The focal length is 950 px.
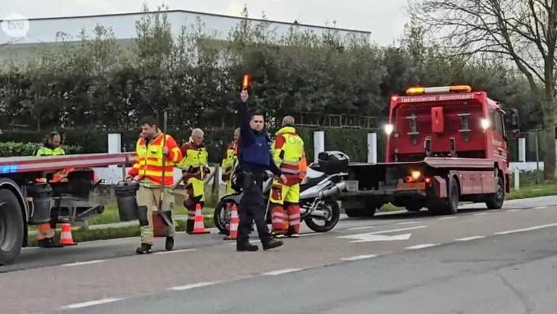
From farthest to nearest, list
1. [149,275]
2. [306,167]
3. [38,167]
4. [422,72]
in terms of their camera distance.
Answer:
[422,72] > [306,167] > [38,167] > [149,275]

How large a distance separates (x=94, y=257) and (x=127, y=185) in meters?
1.22

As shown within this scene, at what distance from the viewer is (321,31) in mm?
44003

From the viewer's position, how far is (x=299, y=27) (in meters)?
42.3

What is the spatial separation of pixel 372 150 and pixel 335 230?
876 inches

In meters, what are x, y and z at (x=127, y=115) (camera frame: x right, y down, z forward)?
(-5.92, -1.63, 37.36)

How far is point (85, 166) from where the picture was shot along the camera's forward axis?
13.3m

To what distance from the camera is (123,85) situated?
36.9m

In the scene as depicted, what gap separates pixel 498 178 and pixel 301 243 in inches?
427

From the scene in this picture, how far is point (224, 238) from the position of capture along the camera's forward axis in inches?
607

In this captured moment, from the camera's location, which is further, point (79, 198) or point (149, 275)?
point (79, 198)

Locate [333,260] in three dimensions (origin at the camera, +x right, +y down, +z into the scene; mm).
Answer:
(688, 1280, 11828)

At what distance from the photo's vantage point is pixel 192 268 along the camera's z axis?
11231 millimetres

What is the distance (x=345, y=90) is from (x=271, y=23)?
5473mm

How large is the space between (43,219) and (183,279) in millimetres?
4042

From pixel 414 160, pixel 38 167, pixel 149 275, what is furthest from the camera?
pixel 414 160

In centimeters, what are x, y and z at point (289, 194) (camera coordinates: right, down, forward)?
(17, 57, 1473)

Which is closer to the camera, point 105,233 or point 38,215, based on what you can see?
point 38,215

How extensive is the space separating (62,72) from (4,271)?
27.0 meters

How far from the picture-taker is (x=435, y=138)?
23.1 m

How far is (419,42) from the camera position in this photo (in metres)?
45.6

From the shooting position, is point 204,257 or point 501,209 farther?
point 501,209

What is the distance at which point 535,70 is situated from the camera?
1594 inches
